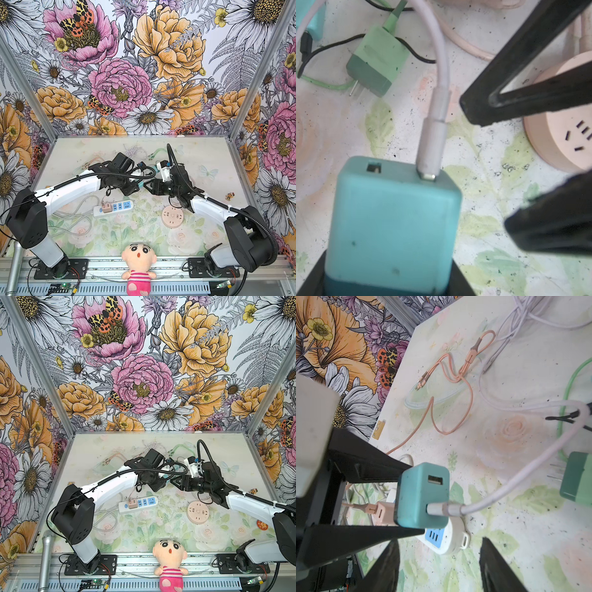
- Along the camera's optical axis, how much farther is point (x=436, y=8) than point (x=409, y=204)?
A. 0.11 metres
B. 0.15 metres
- B.
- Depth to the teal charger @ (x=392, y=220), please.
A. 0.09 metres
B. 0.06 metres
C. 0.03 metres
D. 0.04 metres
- B.
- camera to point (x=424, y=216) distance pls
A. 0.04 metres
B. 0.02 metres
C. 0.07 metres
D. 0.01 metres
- C.
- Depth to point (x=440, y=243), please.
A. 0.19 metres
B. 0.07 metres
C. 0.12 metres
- B.
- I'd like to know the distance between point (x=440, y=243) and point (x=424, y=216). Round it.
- 0.01 metres
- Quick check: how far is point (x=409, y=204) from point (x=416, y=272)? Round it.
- 0.02 metres
